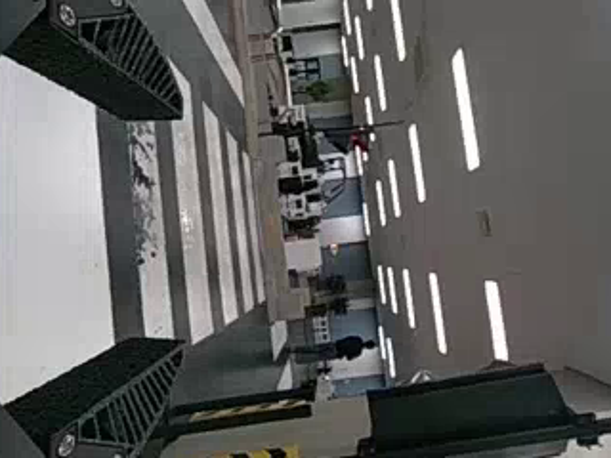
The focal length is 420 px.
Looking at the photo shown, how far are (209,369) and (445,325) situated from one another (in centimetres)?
399.2

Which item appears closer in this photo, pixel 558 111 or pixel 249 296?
pixel 558 111

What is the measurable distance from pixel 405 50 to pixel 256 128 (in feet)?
9.029

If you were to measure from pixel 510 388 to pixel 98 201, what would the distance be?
1538 mm

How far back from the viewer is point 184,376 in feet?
9.630

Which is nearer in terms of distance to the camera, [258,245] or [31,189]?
[31,189]

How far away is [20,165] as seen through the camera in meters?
0.502

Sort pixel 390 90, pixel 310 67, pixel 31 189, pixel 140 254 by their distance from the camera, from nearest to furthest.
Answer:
1. pixel 31 189
2. pixel 140 254
3. pixel 390 90
4. pixel 310 67

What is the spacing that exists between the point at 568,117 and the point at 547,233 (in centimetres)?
86.7

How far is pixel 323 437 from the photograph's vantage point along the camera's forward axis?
2.392 meters

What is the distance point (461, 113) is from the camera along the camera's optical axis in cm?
431.8

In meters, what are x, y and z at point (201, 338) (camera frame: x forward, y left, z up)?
(3.358, 0.816, -0.871)

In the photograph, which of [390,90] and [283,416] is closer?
[283,416]

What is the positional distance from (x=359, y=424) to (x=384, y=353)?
1230.4cm

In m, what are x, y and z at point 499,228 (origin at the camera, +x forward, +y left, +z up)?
(3.781, -1.832, 0.009)

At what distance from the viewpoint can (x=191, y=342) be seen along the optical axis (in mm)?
3164

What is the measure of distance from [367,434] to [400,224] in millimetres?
6871

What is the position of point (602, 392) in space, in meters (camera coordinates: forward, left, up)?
(2.313, -1.758, -0.969)

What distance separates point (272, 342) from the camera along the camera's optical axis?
6.728m

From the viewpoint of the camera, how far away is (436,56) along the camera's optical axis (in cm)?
509.5

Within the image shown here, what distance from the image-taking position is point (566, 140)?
2.559 meters

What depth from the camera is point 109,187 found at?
2.252 metres

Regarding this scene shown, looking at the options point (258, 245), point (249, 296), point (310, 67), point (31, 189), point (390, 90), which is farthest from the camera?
point (310, 67)
